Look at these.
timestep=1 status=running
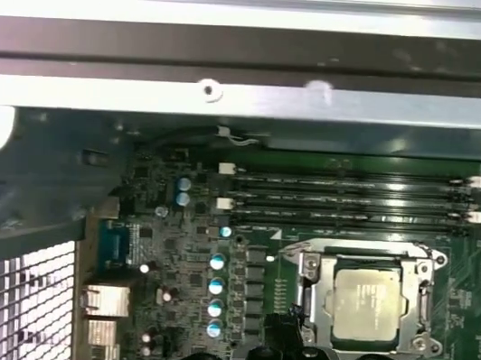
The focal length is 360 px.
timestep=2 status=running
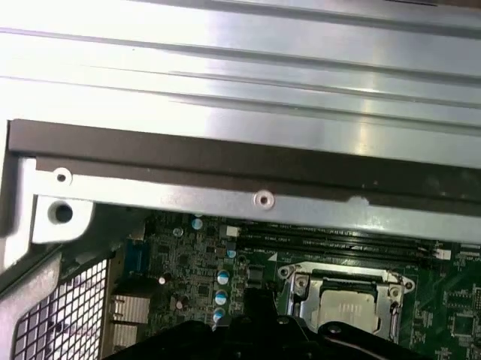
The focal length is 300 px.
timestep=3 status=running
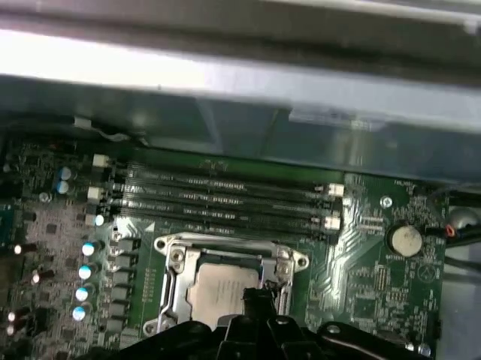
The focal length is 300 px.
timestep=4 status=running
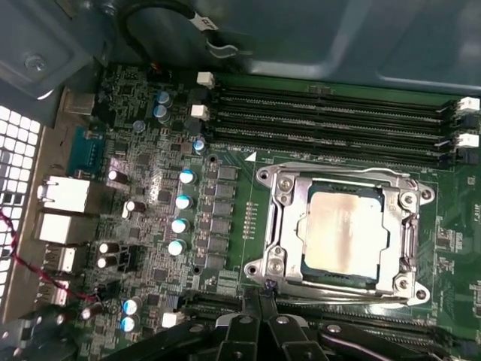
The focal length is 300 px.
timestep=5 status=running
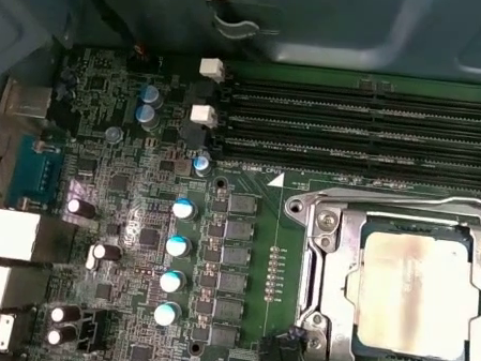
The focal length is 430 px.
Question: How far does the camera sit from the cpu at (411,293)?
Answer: Roughly 15.6 centimetres.

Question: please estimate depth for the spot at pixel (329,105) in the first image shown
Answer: The depth is 7.4 centimetres.

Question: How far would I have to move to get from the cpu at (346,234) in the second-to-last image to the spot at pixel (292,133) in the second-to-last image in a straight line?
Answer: The distance is about 6.6 centimetres.

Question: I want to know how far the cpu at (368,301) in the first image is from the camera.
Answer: 21.2 centimetres or so.

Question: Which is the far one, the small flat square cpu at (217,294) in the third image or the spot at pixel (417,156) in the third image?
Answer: It's the small flat square cpu at (217,294) in the third image.

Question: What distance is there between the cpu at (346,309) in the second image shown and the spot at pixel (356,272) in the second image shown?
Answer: Approximately 2.7 centimetres.

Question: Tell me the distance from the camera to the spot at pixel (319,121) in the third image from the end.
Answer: About 10.1 centimetres from the camera.

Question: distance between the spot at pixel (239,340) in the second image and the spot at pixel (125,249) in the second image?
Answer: Around 13.9 centimetres.

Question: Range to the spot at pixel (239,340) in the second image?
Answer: I'd say 9.6 centimetres.

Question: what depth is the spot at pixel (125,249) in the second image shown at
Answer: I'd say 21.0 centimetres.

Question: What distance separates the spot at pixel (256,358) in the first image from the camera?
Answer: Around 10.0 centimetres.

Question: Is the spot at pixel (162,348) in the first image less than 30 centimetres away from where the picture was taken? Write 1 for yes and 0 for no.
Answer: 1

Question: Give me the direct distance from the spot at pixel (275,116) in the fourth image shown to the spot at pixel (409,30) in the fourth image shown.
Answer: Somewhere around 7.9 centimetres.

